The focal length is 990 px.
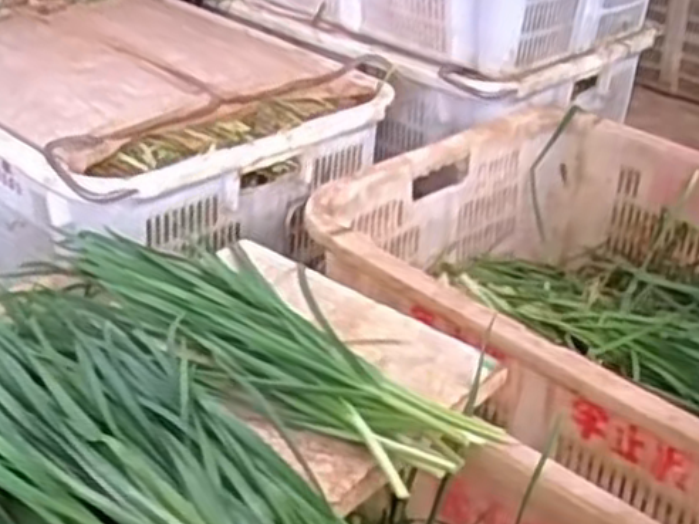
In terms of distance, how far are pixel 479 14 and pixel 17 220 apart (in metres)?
0.69

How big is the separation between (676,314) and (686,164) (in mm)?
240

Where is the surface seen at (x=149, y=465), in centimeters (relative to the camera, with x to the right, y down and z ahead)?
(-11.0, 11.2, 56.8)

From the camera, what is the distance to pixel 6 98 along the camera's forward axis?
1278 millimetres

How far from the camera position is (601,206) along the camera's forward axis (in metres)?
1.36

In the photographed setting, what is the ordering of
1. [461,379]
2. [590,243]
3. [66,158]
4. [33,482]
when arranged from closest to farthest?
[33,482], [461,379], [66,158], [590,243]

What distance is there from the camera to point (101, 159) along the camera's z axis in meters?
1.14

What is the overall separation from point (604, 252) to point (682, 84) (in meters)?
1.43

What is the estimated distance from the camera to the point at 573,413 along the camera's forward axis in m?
0.87

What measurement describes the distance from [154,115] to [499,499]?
2.290 feet

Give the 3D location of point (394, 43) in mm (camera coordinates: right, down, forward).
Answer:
(73, -348, 1545)

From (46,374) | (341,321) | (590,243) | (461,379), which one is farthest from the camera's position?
(590,243)

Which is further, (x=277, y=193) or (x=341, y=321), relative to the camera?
(x=277, y=193)

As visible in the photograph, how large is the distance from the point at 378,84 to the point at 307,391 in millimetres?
767

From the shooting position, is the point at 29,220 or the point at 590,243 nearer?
the point at 29,220

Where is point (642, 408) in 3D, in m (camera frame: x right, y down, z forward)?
(0.236, 0.116, 0.785)

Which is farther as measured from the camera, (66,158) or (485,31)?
(485,31)

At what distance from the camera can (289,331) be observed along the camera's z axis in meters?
0.77

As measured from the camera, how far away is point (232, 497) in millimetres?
577

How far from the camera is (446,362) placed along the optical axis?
0.78 m

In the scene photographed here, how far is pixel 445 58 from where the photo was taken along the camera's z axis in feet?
4.82

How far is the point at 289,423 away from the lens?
0.71 metres

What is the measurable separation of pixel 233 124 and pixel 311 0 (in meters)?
0.52
